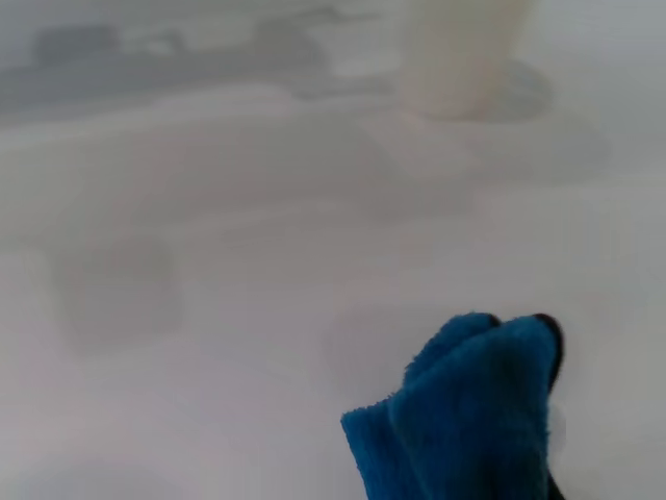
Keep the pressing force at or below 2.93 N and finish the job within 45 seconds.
(1) What's the camera's distance to the spot at pixel (208, 261)? A rough figure will do. Reply in plain English.
Solution: Measured from the camera, the spot at pixel (208, 261) is 28 centimeters away.
(2) What depth would a depth sensor at the camera report for pixel (619, 172)? A rough figure will do. Reply in plain English.
Solution: In camera coordinates, pixel (619, 172) has a depth of 33 centimeters.
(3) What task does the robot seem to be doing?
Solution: Wiping a surface with a cloth
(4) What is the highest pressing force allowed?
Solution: The highest pressing force allowed is 2.93 N.
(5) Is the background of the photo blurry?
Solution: Yes, it is
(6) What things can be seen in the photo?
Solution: Fuzzy fabric, a pale cup-like object, a light surface, and shadows
(7) I want to know how far the spot at pixel (208, 261) is from pixel (461, 233). A rough figure will do. Reply in plain English.
Solution: The estimated distance from pixel (461, 233) to the spot at pixel (208, 261) is 12 centimeters.
